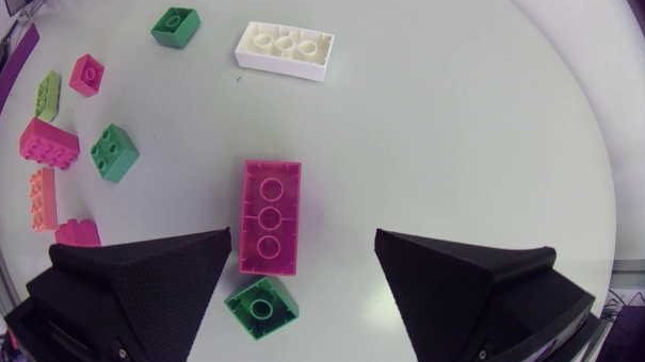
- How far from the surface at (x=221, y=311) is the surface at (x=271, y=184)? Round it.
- About 10 cm.
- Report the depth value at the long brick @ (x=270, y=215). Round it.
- About 13 cm.
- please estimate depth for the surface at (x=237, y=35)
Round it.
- About 17 cm.
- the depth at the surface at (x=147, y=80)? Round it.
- About 15 cm.
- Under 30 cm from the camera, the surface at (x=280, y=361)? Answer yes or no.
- Yes.
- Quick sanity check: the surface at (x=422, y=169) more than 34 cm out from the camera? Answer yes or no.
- No.
